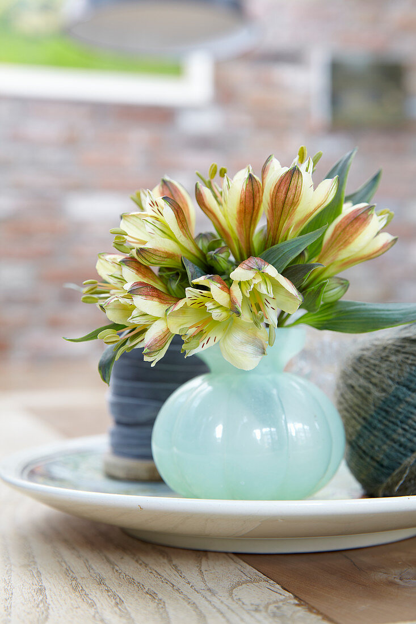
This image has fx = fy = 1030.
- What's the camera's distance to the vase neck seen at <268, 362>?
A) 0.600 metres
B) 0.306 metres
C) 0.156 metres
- A
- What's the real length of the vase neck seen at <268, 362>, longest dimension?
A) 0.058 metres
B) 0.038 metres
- A
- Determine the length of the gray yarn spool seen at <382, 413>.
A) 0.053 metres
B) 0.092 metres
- B
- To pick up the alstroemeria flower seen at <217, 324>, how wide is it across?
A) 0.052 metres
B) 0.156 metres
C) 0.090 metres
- A
